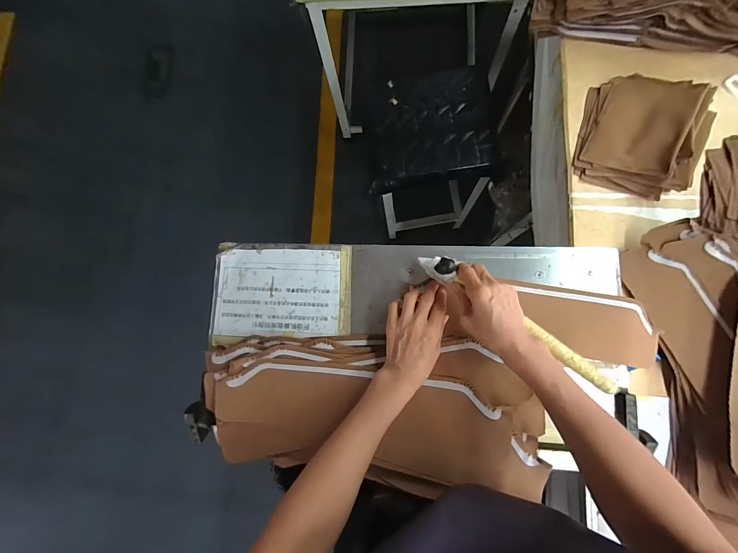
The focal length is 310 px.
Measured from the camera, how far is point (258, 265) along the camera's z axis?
0.510m

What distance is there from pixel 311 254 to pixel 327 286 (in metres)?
0.059

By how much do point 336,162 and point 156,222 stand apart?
0.904 m

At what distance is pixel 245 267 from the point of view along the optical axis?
0.511m

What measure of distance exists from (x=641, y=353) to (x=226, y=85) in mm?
2020

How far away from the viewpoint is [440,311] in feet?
1.437

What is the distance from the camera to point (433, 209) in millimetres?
1283

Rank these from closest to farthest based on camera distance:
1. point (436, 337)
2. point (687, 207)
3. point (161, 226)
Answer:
1. point (436, 337)
2. point (687, 207)
3. point (161, 226)

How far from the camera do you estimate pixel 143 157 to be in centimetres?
146.0

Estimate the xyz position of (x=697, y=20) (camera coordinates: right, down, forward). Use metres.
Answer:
(0.626, -0.490, 0.593)

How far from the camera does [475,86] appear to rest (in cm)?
91.4

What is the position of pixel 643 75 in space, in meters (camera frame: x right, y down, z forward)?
(0.561, -0.411, 0.635)

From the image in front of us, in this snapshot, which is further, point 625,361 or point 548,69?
point 548,69

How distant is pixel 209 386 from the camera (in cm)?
44.1

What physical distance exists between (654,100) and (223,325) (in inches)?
35.01

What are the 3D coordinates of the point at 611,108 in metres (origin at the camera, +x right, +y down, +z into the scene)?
(0.479, -0.333, 0.615)

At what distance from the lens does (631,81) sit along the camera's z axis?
627mm

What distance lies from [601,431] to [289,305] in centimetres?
41.8

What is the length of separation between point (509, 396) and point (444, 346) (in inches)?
4.16

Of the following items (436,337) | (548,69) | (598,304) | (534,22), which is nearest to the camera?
(436,337)

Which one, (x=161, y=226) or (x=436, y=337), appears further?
(x=161, y=226)

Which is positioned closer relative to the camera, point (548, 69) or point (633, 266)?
point (633, 266)

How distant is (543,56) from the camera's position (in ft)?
2.637
